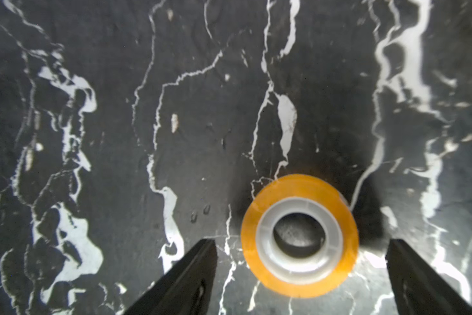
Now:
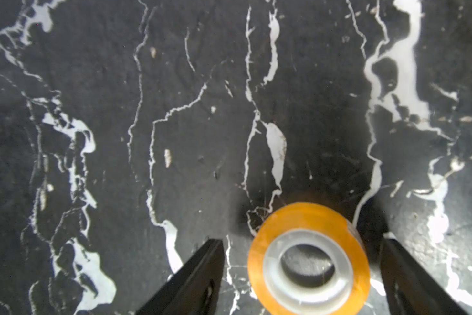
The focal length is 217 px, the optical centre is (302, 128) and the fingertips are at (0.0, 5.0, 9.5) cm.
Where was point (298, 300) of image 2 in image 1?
[289, 270]
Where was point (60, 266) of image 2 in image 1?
[41, 233]
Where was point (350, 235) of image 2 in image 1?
[342, 204]
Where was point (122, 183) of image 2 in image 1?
[122, 146]
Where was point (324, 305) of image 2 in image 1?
[313, 274]
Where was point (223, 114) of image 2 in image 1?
[236, 82]
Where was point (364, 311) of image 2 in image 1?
[355, 281]
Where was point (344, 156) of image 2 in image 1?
[351, 131]
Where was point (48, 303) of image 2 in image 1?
[22, 273]
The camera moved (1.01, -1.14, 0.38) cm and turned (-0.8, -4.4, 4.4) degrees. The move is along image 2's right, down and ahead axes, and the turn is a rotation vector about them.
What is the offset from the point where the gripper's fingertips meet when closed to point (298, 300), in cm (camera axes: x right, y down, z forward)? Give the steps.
In image 1: (289, 270)
Lens distortion: small
With the camera's turn undone = (289, 270) rotated by (0.8, 4.4, -4.4) degrees = (316, 266)
Disparity in y = 266 - 300 = -34 px
Pixels from centre = 266 - 128 = 138 px
Depth = (focal length × move down - pixels from centre × move ahead) / disparity = (217 × (-1.14) - 138 × 0.38) / (-34) = (-247.38 - 52.44) / (-34) = -299.82 / (-34) = 8.8 cm
Right of the camera ≈ -0.2 cm
Down from the camera ≈ 6.5 cm
From the fingertips = (right, down, depth) - fingertips = (-0.2, 6.5, 8.8) - (0.0, 5.0, 9.5) = (-0.2, 1.5, -0.7) cm
Is that point where the fingertips would close? yes
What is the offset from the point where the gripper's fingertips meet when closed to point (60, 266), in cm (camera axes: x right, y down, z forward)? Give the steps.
In image 1: (41, 233)
Lens distortion: small
With the camera's turn undone = (41, 233) rotated by (0.8, 4.4, -4.4) degrees = (88, 238)
Disparity in x = 88 - 60 = 28 px
Pixels from centre = 88 - 302 = -214 px
Depth = (focal length × move right - pixels from centre × move ahead) / disparity = (217 × 1.01 - (-214) × 0.38) / 28 = (219.17 - (-81.32)) / 28 = 300.49 / 28 = 10.7 cm
Right of the camera ≈ -12.0 cm
Down from the camera ≈ 6.4 cm
From the fingertips = (right, down, depth) - fingertips = (-12.0, 6.4, 10.7) - (0.0, 5.0, 9.5) = (-12.0, 1.4, 1.2) cm
Is that point where the fingertips would close? no
